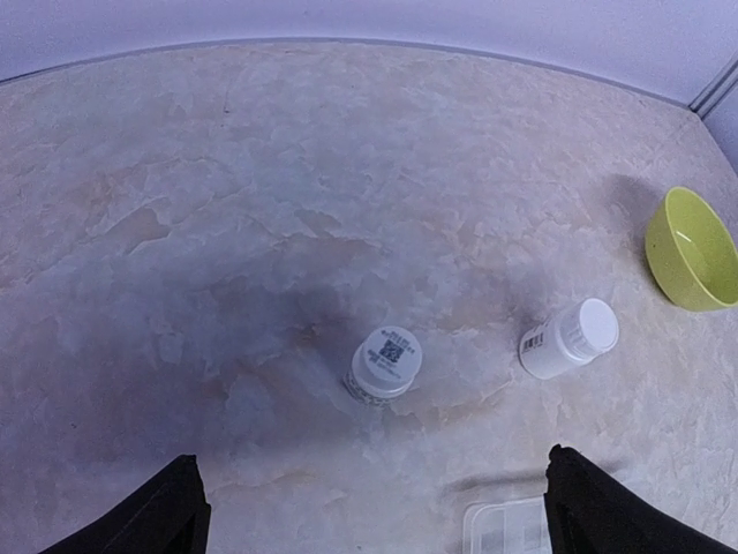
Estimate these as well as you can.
Prompt: To centre the small white bottle at (582, 331), which direction would be productive to pan, left or right?
Response: right

Prompt: If the image were flipped top to bottom before planning, on which side, right or left, would the lime-green bowl at (690, 248) appear?
Response: right

Prompt: Suppose the small white bottle at (582, 331) is slid to the left in the camera's view while the gripper stays still. Relative to the gripper, is the small white bottle at (582, 331) moving toward it or away from it?
Response: toward it

